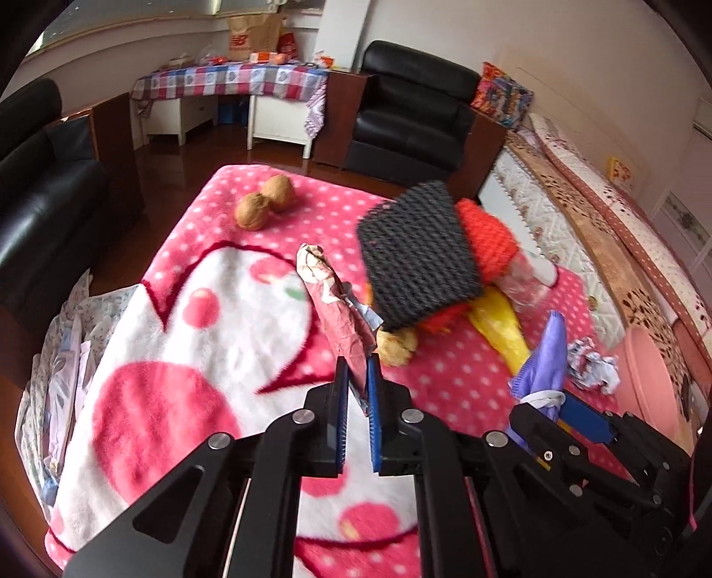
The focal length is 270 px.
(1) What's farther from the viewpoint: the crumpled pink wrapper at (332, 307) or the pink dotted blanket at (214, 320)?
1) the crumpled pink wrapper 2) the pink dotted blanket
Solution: 2
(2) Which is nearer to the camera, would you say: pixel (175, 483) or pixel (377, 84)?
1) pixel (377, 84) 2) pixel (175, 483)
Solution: 2
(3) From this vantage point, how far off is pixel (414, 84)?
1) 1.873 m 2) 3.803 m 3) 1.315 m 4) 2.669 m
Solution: 3
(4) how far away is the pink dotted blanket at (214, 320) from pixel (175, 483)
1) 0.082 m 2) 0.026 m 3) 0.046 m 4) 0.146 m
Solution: 4
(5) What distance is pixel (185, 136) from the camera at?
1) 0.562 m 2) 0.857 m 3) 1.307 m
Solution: 3
